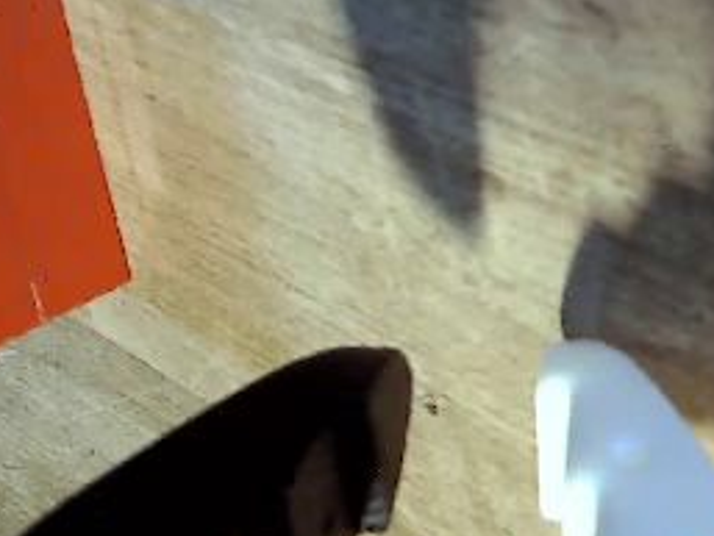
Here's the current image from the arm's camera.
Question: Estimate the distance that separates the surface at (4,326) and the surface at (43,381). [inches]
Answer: 2.0 inches.

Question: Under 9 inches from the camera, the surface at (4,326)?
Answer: Yes.

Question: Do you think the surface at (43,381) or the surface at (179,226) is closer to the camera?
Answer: The surface at (179,226).

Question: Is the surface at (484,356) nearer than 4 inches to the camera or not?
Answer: No.

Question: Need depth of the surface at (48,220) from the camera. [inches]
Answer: 6.5 inches.

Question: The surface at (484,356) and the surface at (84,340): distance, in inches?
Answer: 3.1 inches.

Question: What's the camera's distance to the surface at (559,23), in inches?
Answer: 4.2 inches.

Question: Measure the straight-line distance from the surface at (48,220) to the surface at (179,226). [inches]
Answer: 0.6 inches.

